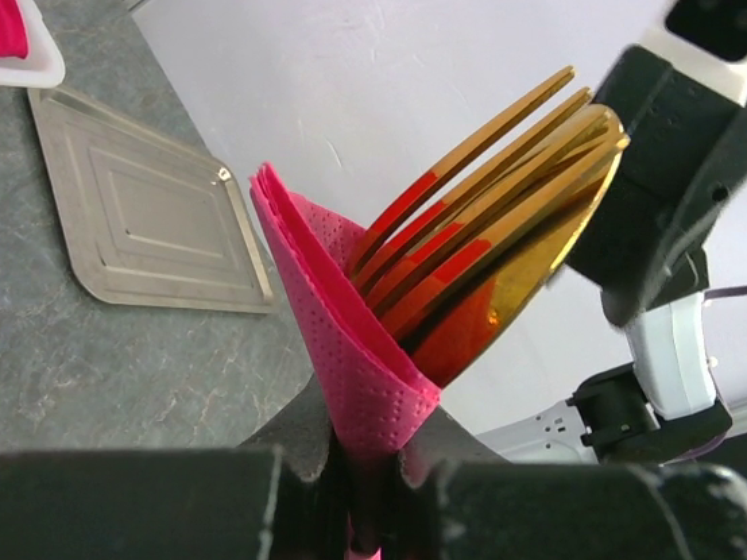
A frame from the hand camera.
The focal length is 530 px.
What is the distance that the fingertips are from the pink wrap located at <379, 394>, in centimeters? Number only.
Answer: 6.9
